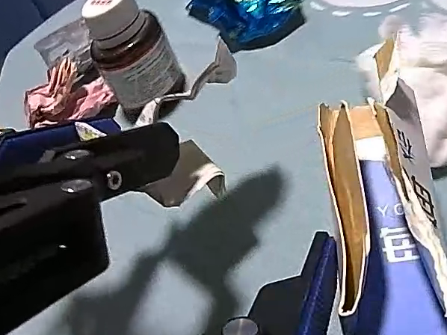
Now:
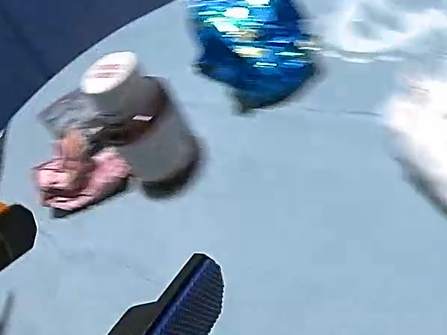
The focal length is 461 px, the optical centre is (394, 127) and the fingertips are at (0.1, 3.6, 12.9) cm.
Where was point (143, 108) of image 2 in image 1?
[135, 37]
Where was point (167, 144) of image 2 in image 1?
[152, 75]
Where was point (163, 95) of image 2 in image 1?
[155, 27]
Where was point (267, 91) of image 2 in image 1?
[255, 35]
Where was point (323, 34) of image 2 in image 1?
out of view
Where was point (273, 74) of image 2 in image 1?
[262, 19]
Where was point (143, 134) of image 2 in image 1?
[131, 63]
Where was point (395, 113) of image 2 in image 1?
[369, 60]
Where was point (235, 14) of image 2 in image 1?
out of view
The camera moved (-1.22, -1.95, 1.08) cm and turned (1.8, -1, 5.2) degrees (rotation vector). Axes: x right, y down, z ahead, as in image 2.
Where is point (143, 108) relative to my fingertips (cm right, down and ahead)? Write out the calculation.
Match in image 1: (135, 37)
Lens distortion: too large to triangulate
Depth by eye ~ 20.0 cm
Right of the camera ~ -12.2 cm
Down from the camera ~ -0.9 cm
From the fingertips = (right, down, depth) - fingertips = (-12.2, -0.9, 20.0) - (0.1, 3.6, 12.9) = (-12.3, -4.5, 7.1) cm
Between the fingers? no
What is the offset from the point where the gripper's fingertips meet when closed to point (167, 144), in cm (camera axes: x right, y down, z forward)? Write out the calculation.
Match in image 1: (152, 75)
Lens distortion: too large to triangulate
Depth by eye ~ 21.5 cm
Right of the camera ~ -11.6 cm
Down from the camera ~ 0.9 cm
From the fingertips = (right, down, depth) - fingertips = (-11.6, 0.9, 21.5) - (0.1, 3.6, 12.9) = (-11.7, -2.7, 8.6) cm
Between the fingers? no
